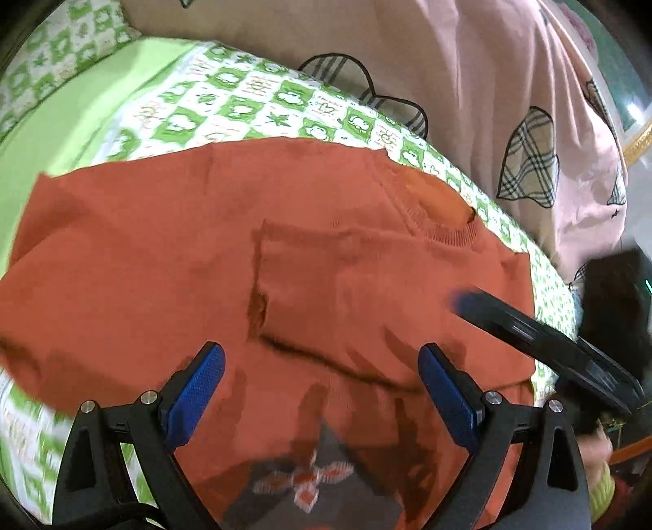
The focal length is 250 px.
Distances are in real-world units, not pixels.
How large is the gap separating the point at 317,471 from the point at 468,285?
0.748ft

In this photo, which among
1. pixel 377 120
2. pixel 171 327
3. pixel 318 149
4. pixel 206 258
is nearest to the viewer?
pixel 171 327

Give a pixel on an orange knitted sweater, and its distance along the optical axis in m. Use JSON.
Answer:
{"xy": [171, 253], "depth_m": 0.141}

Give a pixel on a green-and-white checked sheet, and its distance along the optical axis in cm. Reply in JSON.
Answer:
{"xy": [245, 106], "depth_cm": 20.5}

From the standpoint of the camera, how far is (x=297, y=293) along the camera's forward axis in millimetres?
166

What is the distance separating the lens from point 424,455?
0.169 meters

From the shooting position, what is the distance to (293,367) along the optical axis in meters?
0.154

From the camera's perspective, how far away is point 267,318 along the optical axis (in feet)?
0.499

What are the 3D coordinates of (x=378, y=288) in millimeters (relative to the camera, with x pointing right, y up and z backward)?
(45, -11, -195)

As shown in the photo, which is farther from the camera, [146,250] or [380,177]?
[380,177]

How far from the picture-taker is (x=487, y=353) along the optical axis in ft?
0.758

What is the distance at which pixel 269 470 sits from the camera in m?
0.126

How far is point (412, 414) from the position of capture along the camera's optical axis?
0.587ft

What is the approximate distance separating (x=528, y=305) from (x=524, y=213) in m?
0.226

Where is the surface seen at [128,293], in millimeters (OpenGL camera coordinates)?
(-110, -11, -114)

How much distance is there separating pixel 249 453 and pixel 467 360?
21.6cm

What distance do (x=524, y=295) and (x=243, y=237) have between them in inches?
15.49

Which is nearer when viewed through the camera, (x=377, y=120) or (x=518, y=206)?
(x=377, y=120)

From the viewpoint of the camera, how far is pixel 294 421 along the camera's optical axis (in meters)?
0.143

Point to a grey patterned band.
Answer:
[310,485]
